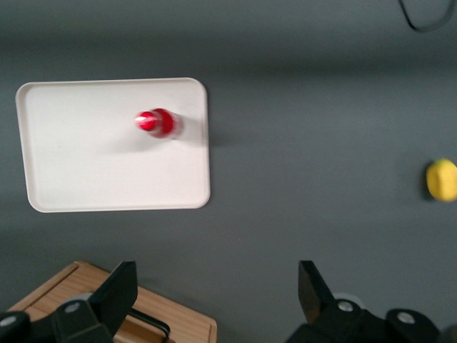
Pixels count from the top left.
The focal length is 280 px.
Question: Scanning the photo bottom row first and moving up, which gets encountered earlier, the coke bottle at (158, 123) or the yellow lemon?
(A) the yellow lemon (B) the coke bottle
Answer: (A)

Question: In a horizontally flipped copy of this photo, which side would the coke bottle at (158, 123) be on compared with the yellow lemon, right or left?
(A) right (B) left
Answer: (A)

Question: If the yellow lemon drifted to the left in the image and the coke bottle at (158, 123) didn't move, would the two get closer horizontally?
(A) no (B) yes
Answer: (B)

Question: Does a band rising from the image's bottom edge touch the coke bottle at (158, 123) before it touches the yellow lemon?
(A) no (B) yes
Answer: (A)

